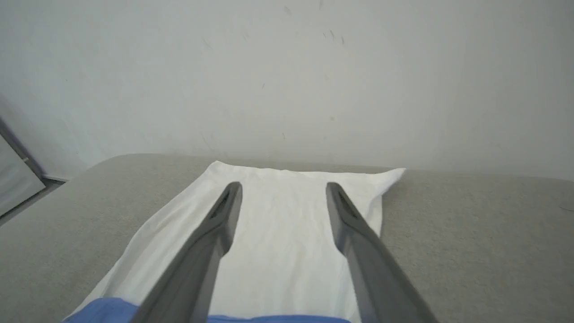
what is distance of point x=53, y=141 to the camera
Around 1.075 m.

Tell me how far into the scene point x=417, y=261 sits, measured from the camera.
I'd say 0.224 m.

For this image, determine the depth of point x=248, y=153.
It's 0.647 m away.

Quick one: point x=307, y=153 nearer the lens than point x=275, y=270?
No.

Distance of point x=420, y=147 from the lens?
Estimated at 0.463 m.

